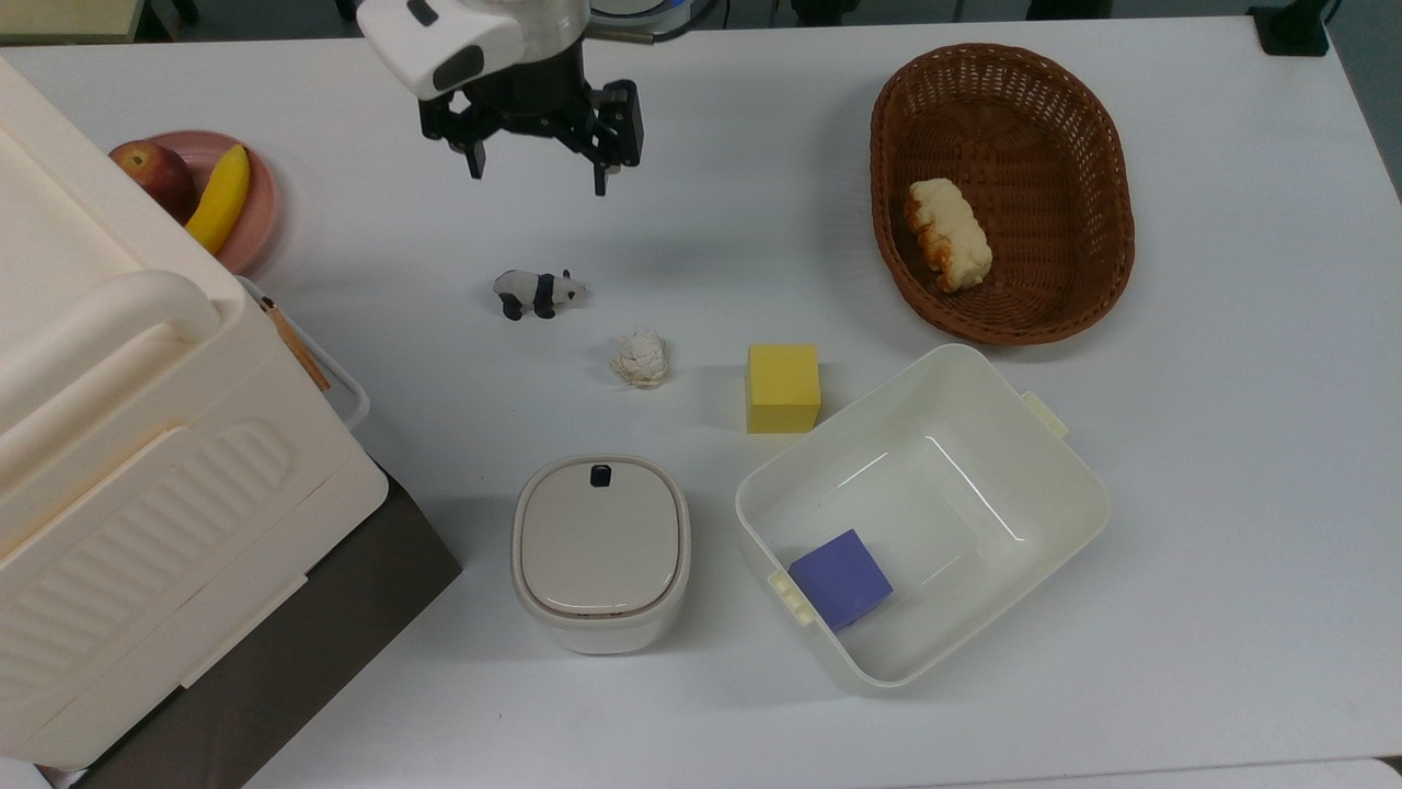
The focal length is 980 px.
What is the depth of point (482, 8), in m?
0.526
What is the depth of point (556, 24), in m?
0.550
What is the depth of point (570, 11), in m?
0.550
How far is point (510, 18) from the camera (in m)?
0.529
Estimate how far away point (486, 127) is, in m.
0.663
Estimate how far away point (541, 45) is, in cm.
55.6
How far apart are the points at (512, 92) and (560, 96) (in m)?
0.032
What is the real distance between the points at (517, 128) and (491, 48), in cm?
13.0
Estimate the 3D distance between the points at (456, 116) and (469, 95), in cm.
5.0
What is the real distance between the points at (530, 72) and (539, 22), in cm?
4.6
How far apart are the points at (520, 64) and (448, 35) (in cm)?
5.8
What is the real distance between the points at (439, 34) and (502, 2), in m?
0.039
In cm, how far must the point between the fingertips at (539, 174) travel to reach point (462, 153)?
5.8
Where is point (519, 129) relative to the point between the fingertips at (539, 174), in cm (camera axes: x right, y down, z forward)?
-0.3, -1.6, -6.4
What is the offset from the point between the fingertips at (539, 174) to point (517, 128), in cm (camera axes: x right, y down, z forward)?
-0.4, -1.7, -6.6
